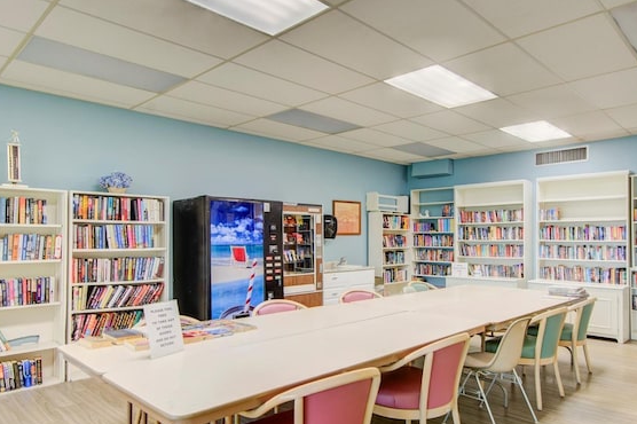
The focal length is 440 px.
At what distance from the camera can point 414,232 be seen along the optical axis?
8.37 m

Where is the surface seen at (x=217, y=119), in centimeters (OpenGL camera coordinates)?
(-120, 110, -535)

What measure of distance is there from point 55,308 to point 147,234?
1.10 m

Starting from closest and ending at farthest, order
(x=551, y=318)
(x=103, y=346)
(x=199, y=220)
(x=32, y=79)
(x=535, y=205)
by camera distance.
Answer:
(x=103, y=346) → (x=551, y=318) → (x=32, y=79) → (x=199, y=220) → (x=535, y=205)

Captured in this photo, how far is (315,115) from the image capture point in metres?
5.11

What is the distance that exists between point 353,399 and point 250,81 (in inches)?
120

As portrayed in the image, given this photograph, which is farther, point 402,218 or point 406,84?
point 402,218

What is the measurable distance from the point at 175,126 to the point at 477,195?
17.0 ft

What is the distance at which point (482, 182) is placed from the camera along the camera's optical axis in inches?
299

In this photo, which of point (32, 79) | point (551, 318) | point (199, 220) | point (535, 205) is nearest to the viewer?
point (551, 318)

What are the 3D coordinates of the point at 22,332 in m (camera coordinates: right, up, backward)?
(-2.80, -1.15, -4.27)

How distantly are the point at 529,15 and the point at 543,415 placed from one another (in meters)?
2.91

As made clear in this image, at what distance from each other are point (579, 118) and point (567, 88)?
127cm

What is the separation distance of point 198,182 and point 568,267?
5.51m

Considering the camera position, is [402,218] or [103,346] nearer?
[103,346]

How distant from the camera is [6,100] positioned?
4.26 meters

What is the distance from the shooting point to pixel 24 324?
14.1 feet

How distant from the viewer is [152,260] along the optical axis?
191 inches

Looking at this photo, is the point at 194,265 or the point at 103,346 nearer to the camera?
the point at 103,346

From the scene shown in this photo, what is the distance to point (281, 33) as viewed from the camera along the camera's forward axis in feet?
10.2

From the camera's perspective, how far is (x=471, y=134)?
6.02 m

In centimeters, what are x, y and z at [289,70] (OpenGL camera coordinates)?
(-24, 119, -376)

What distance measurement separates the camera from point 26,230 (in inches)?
169
